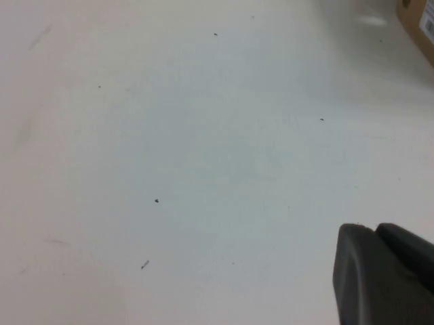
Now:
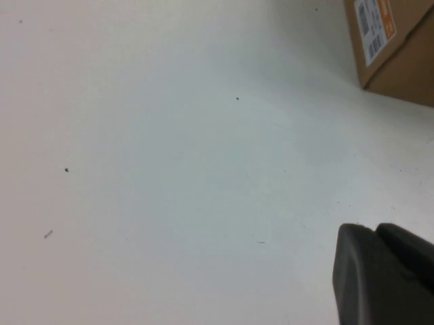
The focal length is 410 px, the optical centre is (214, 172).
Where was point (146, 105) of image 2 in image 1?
[208, 134]
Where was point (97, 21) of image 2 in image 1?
[152, 76]
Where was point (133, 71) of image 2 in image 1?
[192, 108]
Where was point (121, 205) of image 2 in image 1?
[197, 225]
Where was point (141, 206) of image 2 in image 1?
[219, 225]
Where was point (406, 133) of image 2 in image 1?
out of view
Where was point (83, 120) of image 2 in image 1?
[148, 154]
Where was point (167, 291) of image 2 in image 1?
[266, 312]
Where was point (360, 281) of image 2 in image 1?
on the gripper
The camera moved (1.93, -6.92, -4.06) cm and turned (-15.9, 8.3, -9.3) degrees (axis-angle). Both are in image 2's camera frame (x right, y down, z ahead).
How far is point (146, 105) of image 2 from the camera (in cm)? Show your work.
Same point in image 1: (208, 134)
Lens distortion: small
With the camera's turn undone = (208, 134) rotated by (15.9, -8.3, 9.3) degrees = (162, 6)
Disparity in y = 6 - 105 = -99 px
Pixels from centre = 6 - 172 = -166 px
Depth = (focal length * move down - pixels from centre * move ahead) / disparity = (410 * (-6.92) - (-166) * (-4.06)) / (-99) = (-2837.2 - 673.96) / (-99) = -3511.16 / (-99) = 35.5 cm
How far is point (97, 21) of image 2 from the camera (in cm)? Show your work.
Same point in image 1: (152, 76)
Lens distortion: small
With the camera's turn undone = (152, 76) rotated by (15.9, -8.3, 9.3) degrees = (107, -77)
Disparity in y = -77 - 21 = -98 px
Pixels from centre = -77 - 172 = -249 px
Depth = (focal length * move down - pixels from centre * move ahead) / disparity = (410 * (-6.92) - (-249) * (-4.06)) / (-98) = (-2837.2 - 1010.94) / (-98) = -3848.14 / (-98) = 39.3 cm
